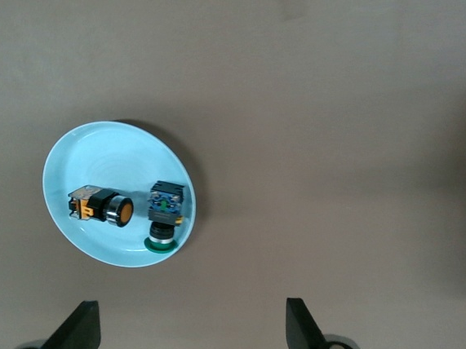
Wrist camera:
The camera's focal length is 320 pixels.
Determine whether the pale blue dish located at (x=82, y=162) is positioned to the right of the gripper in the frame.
no
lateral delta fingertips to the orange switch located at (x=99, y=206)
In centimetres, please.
left: 11.7 centimetres
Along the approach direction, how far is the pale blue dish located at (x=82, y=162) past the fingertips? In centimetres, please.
21.8 centimetres
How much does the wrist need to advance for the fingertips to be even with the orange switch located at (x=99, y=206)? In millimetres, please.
186 millimetres
